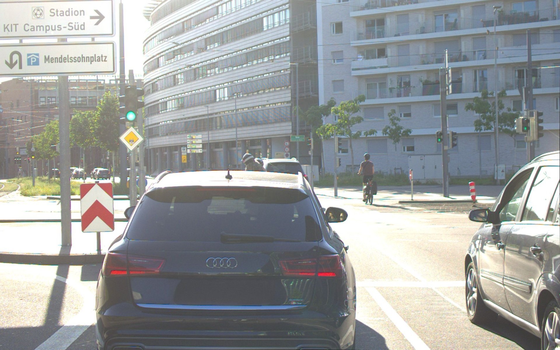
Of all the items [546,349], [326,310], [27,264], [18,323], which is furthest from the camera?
[27,264]

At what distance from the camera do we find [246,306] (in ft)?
20.5

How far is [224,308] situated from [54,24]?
11.1 m

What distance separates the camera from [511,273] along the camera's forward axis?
25.9 ft

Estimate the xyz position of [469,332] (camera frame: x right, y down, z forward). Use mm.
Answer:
(1713, 1434, 8961)

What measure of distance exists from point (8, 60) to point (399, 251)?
7.19m

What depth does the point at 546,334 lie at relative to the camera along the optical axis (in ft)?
23.7

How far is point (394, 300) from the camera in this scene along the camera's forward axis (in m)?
11.1

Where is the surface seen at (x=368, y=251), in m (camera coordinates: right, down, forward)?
(1.49, 1.31, 16.46)

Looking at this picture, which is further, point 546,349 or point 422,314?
point 422,314

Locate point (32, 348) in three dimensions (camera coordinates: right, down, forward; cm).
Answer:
(-203, 145, 826)

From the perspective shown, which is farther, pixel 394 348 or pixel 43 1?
pixel 43 1

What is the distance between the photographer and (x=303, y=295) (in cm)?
632

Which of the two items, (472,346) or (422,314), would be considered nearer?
(472,346)

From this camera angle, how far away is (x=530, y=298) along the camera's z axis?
7334 mm

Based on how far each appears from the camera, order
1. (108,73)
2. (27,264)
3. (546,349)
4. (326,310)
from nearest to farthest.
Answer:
1. (326,310)
2. (546,349)
3. (27,264)
4. (108,73)

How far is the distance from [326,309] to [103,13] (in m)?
11.2

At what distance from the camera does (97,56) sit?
16460mm

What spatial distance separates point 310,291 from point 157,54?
10965 millimetres

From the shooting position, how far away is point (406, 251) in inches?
650

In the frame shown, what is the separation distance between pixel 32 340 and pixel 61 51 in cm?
866

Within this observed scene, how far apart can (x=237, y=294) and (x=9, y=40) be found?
1146 cm

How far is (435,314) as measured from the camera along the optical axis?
10.1 m
